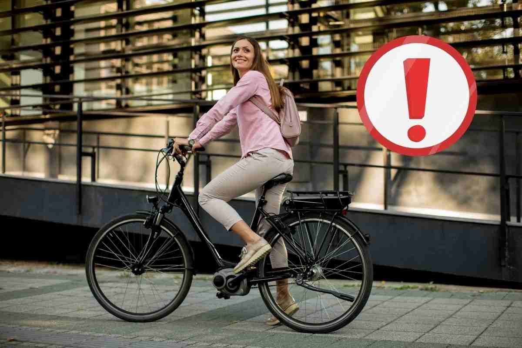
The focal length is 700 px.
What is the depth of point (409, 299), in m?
5.863
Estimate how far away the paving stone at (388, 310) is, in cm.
527.0
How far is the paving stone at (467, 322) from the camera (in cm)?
478.5
